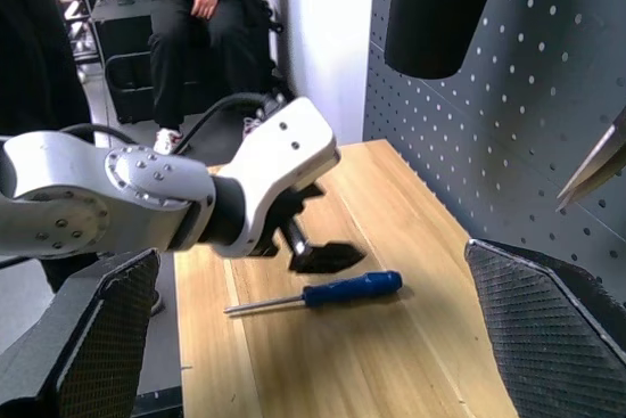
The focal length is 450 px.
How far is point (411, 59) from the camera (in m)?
0.344
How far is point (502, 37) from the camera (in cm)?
37.1
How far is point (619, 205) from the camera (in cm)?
29.8
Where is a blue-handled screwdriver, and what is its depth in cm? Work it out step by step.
Location: (375, 284)
Opposite edges: (225, 309), (401, 279)
Size in pixels = √((401 - 225)² + (309 - 279)²) = 179 px
Physical size ≈ 15.5 cm
Depth = focal length · physical size / size in pixels = 450 · 15.5 / 179 = 39.0 cm
